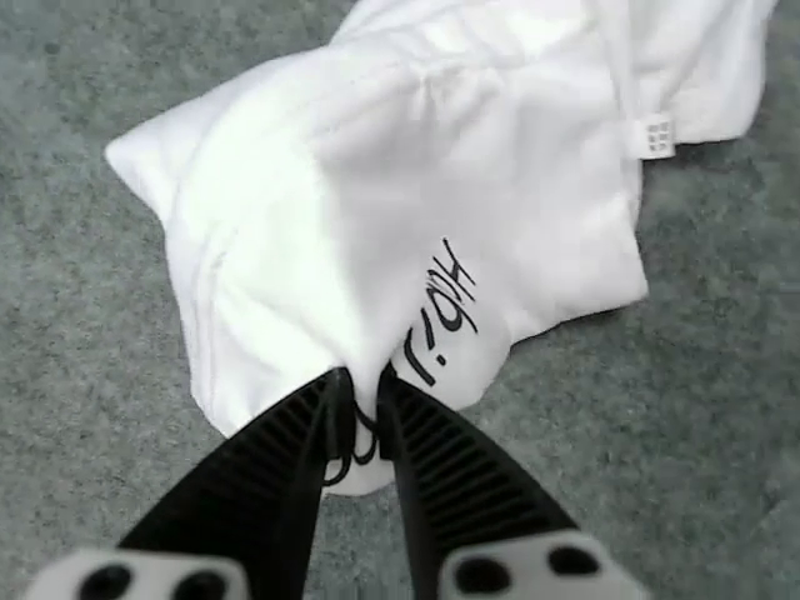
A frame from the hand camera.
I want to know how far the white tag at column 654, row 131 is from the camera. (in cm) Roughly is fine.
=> 18 centimetres.
